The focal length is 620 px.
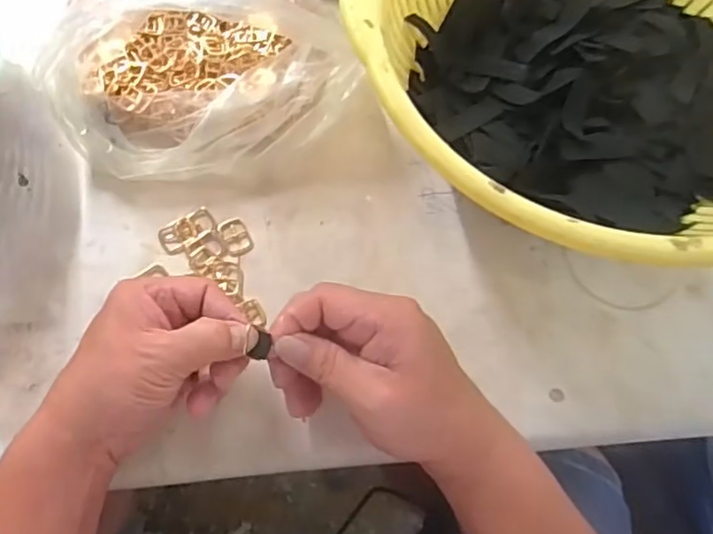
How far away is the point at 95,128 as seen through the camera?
39.4 cm

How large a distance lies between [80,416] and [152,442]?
0.243 feet

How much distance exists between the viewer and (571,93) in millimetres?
440

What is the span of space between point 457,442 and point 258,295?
14.9 centimetres

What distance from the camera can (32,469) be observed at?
0.282 metres

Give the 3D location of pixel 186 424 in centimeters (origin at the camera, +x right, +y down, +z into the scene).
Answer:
(-10.4, 9.4, 36.1)

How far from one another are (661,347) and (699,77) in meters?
0.176

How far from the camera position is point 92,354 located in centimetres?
29.7

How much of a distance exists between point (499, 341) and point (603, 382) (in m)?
0.063

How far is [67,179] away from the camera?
409 mm

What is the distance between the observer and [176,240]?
0.401 m

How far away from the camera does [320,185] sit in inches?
16.93

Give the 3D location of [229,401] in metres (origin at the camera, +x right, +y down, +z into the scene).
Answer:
(-0.081, 0.083, 0.376)

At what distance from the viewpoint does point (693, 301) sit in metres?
0.442

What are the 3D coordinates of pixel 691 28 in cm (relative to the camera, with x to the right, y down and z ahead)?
(21.5, -16.0, 45.5)

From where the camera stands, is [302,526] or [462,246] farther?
[302,526]

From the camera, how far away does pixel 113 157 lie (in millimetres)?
392

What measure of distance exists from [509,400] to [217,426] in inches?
6.98

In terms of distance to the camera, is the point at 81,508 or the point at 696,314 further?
the point at 696,314

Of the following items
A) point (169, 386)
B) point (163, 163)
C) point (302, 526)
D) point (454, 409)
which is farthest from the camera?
point (302, 526)

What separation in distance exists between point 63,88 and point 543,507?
0.371 m

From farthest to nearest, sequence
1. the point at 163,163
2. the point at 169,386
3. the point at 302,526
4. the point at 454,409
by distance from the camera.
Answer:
the point at 302,526 → the point at 163,163 → the point at 454,409 → the point at 169,386
